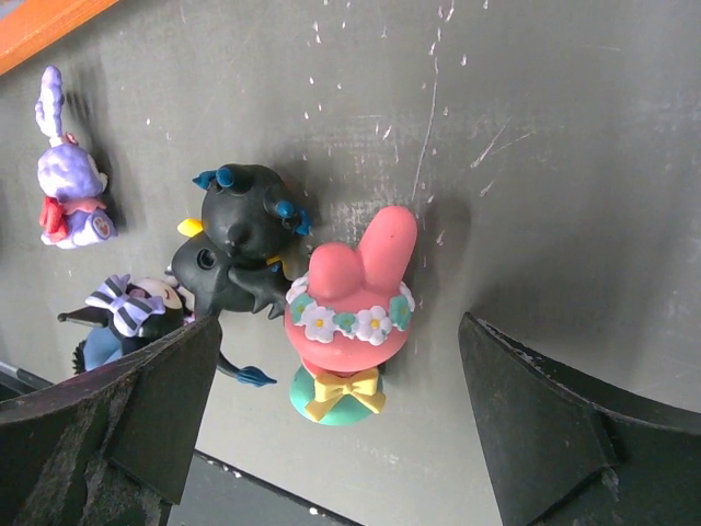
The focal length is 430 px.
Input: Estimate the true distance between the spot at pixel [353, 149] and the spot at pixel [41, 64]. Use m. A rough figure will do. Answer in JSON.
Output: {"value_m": 0.22}
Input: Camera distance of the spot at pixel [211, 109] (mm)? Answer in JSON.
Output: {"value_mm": 189}
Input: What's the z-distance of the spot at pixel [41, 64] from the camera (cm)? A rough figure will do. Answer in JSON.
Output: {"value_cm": 25}
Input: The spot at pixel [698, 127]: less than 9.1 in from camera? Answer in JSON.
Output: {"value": true}
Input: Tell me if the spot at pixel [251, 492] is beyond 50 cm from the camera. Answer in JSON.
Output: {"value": false}
